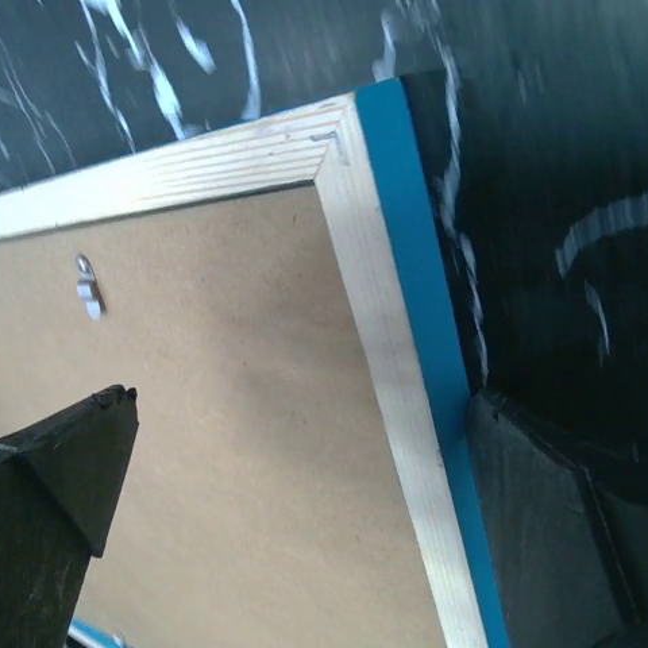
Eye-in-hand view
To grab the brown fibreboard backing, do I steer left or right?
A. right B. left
B. left
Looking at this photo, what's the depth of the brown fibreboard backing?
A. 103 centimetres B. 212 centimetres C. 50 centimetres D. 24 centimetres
D. 24 centimetres
